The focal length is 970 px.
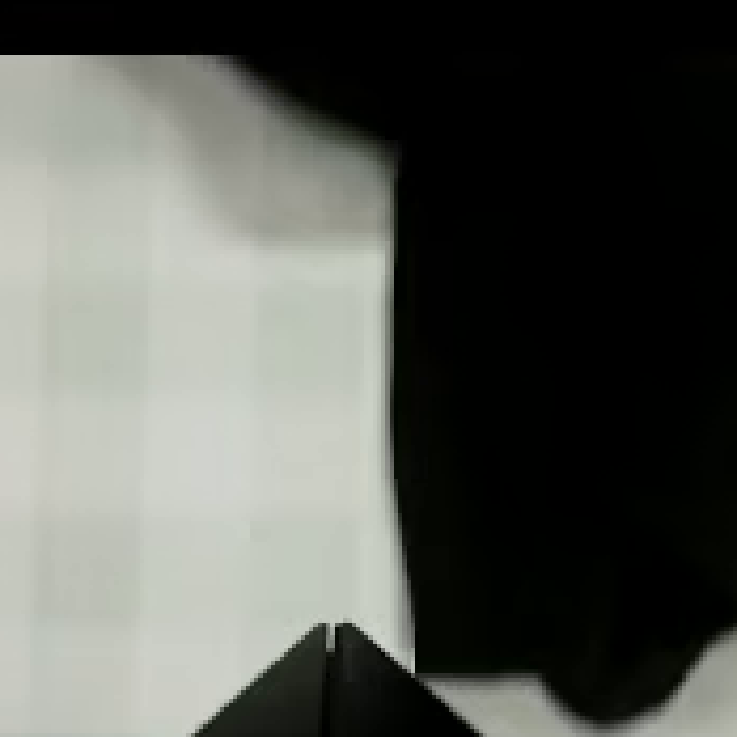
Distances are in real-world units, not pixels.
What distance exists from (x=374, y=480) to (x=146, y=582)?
0.092 m

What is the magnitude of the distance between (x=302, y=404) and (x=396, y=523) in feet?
0.183

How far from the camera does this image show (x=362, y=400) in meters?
0.360

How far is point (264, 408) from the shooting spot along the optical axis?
35.9cm

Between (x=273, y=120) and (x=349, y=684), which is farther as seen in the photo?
(x=273, y=120)

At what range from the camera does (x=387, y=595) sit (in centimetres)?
34.7

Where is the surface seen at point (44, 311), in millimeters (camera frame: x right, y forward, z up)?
(-122, 364, 22)

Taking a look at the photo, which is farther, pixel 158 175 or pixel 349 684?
pixel 158 175

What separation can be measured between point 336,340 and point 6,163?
0.464ft

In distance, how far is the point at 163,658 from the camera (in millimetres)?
343

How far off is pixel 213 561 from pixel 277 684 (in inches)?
7.89

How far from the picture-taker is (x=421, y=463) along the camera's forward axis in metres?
0.343

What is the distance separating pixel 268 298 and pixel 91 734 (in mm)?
173

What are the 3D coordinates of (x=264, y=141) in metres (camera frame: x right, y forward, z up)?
(-0.039, 0.372, 0.084)

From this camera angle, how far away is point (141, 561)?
349 millimetres

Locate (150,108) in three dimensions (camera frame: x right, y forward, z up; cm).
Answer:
(-8.1, 37.0, 9.7)

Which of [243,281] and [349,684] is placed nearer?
[349,684]

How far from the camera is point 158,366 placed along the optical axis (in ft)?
1.186

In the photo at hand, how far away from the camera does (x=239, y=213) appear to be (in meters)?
0.367

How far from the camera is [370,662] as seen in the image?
6.57 inches

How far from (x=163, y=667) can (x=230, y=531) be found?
0.055 meters
